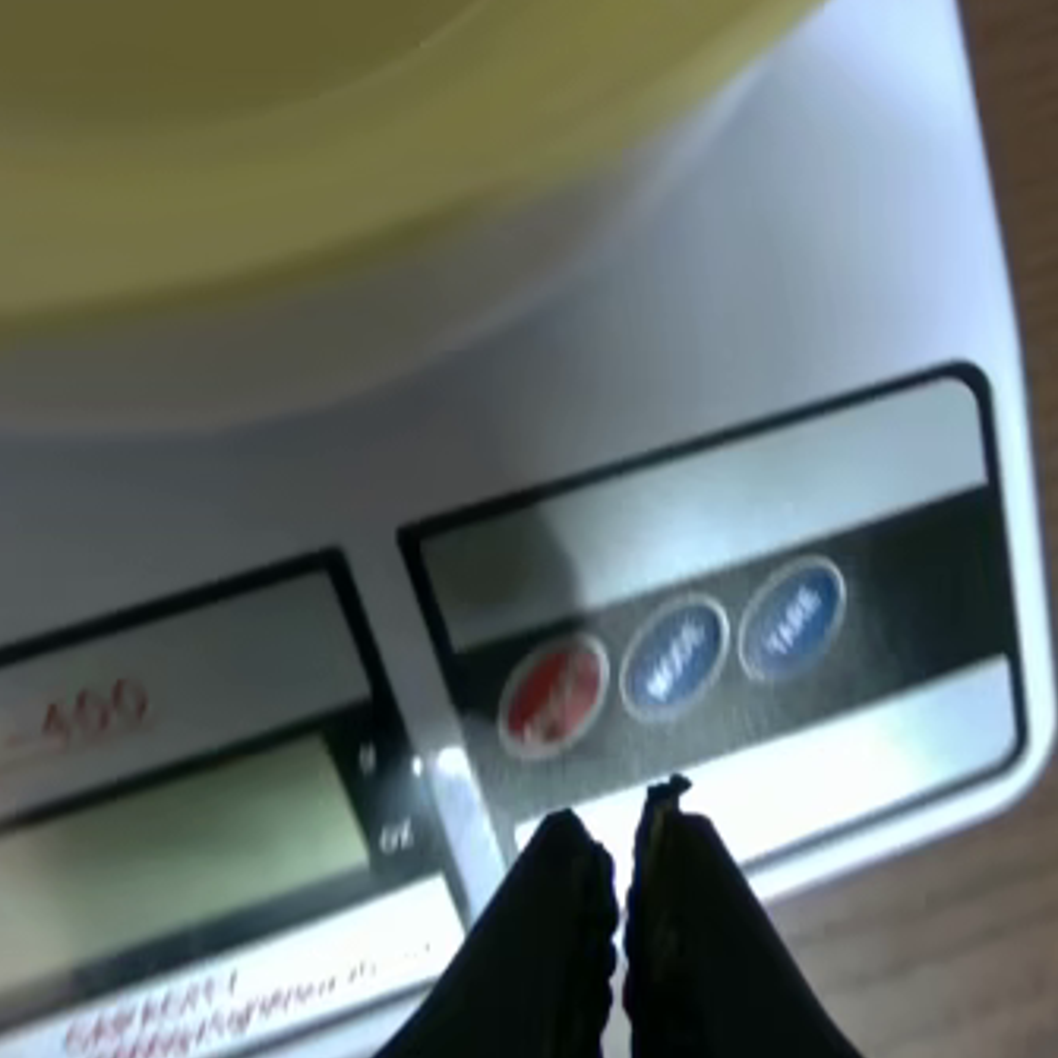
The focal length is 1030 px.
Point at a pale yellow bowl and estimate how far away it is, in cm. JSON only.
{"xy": [276, 140], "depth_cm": 9.6}
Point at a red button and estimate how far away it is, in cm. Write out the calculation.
Position in the image: (554, 693)
Edge pixels: (503, 696), (604, 696)
Size in pixels = 604 - 503 = 101 px
True size ~ 1.1 cm
Distance from the camera = focal length * true size / size in pixels = 1030 * 1.1 / 101 = 11.2 cm
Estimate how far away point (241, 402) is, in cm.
9.7
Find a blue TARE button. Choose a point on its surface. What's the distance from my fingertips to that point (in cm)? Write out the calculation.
Where the fingertips would meet: at (619, 878), depth ~ 9.5 cm
Blue TARE button: at (794, 614), depth ~ 11.8 cm
Forward = object depth - fingertip depth = 11.8 - 9.5 = 2.3 cm
Right of the fingertips ~ 2.0 cm
Down from the fingertips ~ -2.2 cm
Total distance = sqrt(forward**2 + right**2 + down**2) = sqrt(2.3**2 + 2.0**2 + (-2.2)**2) = 3.8 cm
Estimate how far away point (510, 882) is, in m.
0.078
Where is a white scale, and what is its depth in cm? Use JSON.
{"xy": [112, 721], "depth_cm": 10.2}
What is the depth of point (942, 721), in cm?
12.8
